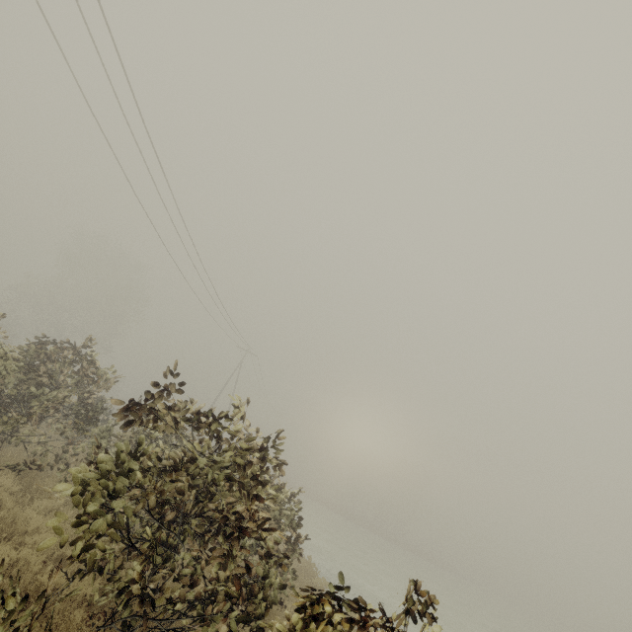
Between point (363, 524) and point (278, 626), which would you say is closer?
point (278, 626)

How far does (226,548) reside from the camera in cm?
375

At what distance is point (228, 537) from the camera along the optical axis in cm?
375

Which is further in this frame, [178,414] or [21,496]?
[21,496]

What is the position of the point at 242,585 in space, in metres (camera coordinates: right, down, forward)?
(-0.94, 3.44, 4.04)

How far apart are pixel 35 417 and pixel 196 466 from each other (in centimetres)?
681

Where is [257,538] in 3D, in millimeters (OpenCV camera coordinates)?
(-895, 3391, 4812)

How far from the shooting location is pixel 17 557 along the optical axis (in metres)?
5.44

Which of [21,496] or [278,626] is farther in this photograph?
[21,496]

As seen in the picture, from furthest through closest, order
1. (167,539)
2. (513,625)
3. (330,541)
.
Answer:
(513,625) > (330,541) > (167,539)

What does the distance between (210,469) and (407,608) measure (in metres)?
2.78

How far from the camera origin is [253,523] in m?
4.20

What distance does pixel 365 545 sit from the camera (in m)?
34.1

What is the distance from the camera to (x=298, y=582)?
1090 centimetres

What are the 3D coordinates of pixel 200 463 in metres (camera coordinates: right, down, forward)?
(-1.56, 2.00, 4.27)

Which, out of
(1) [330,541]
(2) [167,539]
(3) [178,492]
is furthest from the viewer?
(1) [330,541]

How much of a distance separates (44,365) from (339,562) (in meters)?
19.3
